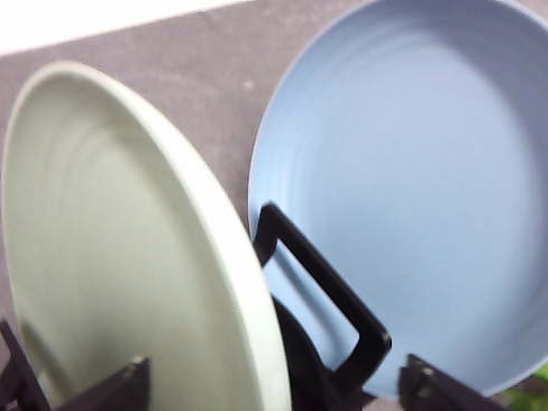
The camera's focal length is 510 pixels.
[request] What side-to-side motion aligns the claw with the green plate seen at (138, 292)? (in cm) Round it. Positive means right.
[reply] -6
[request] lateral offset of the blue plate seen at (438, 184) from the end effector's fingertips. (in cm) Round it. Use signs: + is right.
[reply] 8
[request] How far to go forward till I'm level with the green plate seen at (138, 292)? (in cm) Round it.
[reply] 9
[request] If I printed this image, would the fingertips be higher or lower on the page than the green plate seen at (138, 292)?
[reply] lower
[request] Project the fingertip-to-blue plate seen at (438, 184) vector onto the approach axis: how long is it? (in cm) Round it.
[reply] 15
